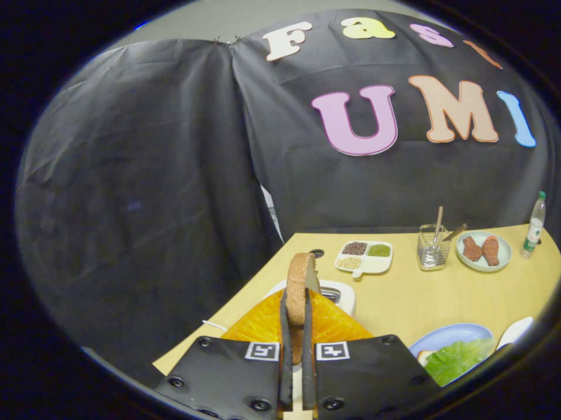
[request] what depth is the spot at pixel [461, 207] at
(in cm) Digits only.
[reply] 49.7
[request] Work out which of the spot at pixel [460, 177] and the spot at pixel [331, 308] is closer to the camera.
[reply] spot at pixel [331, 308]
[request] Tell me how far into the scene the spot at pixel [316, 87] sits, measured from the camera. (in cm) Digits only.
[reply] 60.9
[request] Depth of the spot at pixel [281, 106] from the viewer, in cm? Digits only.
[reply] 70.4
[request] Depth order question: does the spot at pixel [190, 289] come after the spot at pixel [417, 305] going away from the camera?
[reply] Yes.
